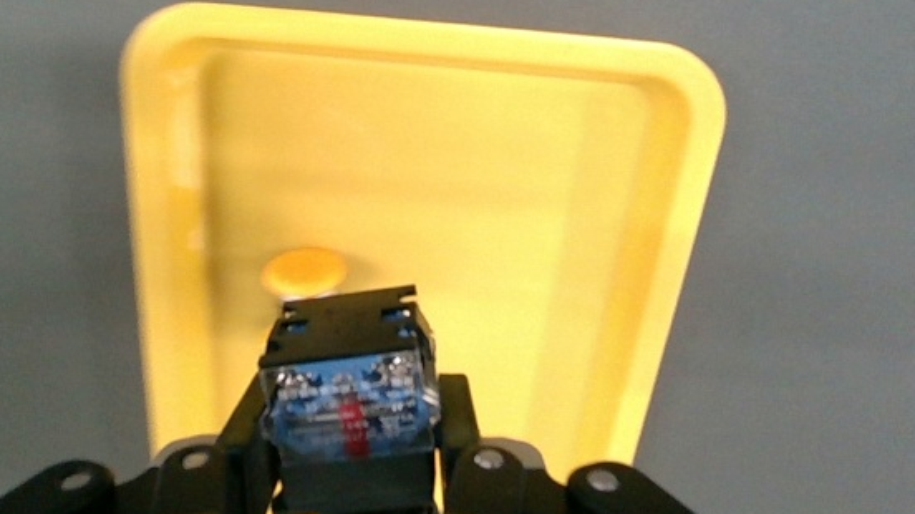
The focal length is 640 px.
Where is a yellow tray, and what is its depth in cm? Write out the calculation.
Location: (519, 173)
Opposite edges: (133, 222), (687, 263)
Apparent size = sqrt((687 - 133)^2 + (263 - 222)^2) = 556 px
True size: about 26.6 cm
Distance = focal length * true size / apparent size = 640 * 26.6 / 556 = 30.6 cm
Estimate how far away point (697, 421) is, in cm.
37.3
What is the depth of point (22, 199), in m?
0.347
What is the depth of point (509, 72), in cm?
30.3
